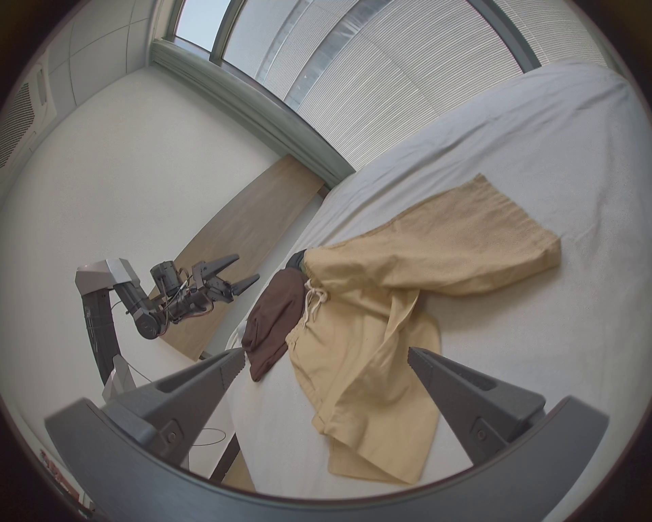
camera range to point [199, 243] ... 0.832 meters.
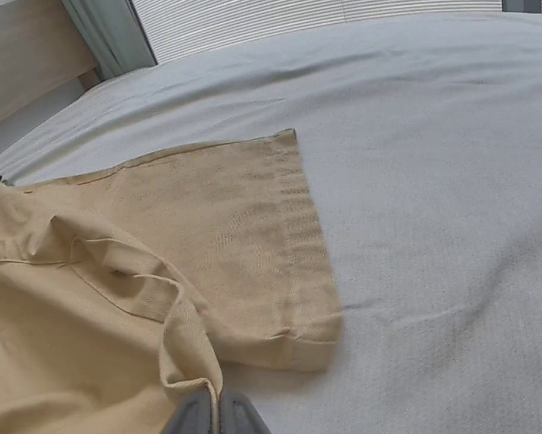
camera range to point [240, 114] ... 0.377 meters.
